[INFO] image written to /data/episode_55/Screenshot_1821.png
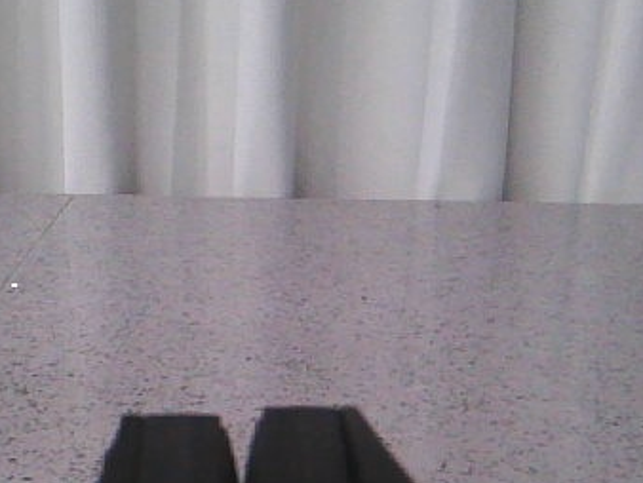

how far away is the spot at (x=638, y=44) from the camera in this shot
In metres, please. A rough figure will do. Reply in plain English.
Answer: Approximately 0.72 meters.
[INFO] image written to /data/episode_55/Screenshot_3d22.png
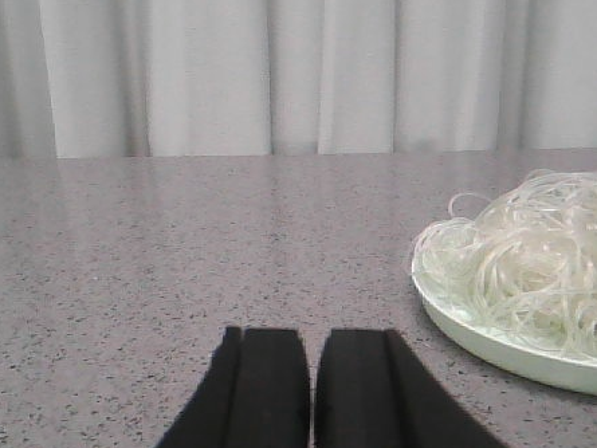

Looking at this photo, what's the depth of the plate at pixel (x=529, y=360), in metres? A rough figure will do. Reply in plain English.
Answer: It's roughly 0.28 meters from the lens.
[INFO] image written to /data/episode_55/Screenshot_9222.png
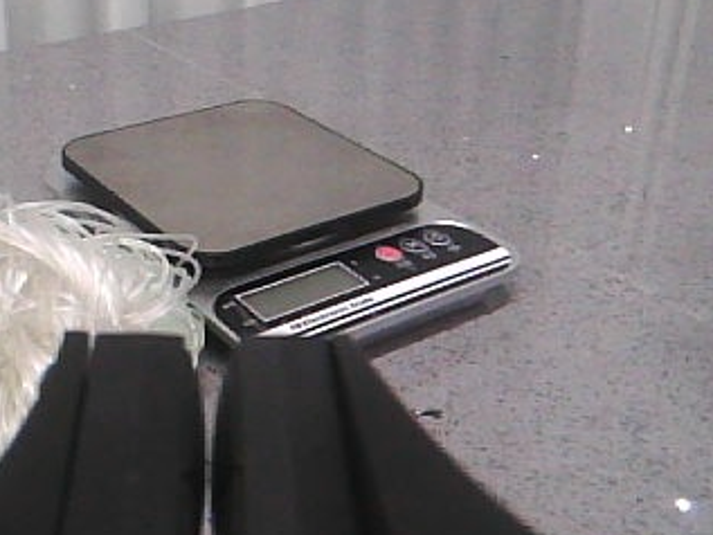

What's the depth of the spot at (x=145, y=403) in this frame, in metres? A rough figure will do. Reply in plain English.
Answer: Approximately 0.10 meters.
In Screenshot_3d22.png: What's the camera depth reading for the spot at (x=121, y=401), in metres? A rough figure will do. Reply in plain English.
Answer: The spot at (x=121, y=401) sits about 0.28 meters away.
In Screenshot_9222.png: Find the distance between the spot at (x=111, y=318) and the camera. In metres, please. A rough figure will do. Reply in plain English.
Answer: Looks like 0.37 meters.
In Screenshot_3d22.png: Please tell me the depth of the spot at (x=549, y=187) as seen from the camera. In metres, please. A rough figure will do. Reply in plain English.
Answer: Approximately 0.33 meters.
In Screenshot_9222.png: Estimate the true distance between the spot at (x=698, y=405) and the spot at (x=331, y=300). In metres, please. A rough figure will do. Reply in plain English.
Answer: Straight line: 0.14 meters.
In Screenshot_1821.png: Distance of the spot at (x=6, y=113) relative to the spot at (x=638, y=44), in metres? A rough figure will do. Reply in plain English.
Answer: Looks like 0.48 meters.
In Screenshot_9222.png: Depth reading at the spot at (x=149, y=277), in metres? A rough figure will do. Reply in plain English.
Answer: Approximately 0.40 meters.
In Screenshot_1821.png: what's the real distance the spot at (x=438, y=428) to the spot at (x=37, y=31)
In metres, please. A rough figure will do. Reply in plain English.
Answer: Just about 0.47 meters.
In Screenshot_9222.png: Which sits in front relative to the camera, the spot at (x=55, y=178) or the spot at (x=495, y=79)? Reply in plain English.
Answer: The spot at (x=55, y=178), by the look of it.
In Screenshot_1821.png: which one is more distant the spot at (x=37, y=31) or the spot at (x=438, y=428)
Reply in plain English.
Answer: My answer is the spot at (x=37, y=31).
